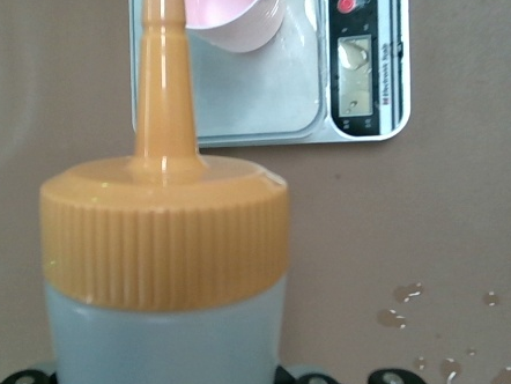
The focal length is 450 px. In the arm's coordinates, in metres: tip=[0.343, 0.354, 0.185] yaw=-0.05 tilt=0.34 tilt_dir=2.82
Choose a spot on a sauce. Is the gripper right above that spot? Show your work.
Sauce: pixel (165, 279)
Spot straight below the gripper: (279, 246)
Gap right in the picture ≈ 0.027 m, after correcting for the viewing angle (in raw pixels, the point is left of the landing spot)
Gap up in the picture ≈ 0.042 m, after correcting for the viewing angle (in raw pixels, the point is below the landing spot)
Picture right, in the arm's axes = (cos(yaw), sin(yaw)) = (cos(-0.05), sin(-0.05)) = (0.999, -0.050)
Picture up, in the arm's axes = (-sin(yaw), cos(yaw)) = (0.050, 0.999)
Move = gap right × picture right + gap up × picture up = 0.027 × (0.999, -0.050) + 0.042 × (0.050, 0.999) = (0.029, 0.041) m
New position = tip + move = (0.343, 0.354) + (0.029, 0.041) = (0.372, 0.395) m
Distance to move = √(0.029² + 0.041²) = 0.050 m
Lined up (within 0.02 m)? 0.050 ≥ 0.02, so no
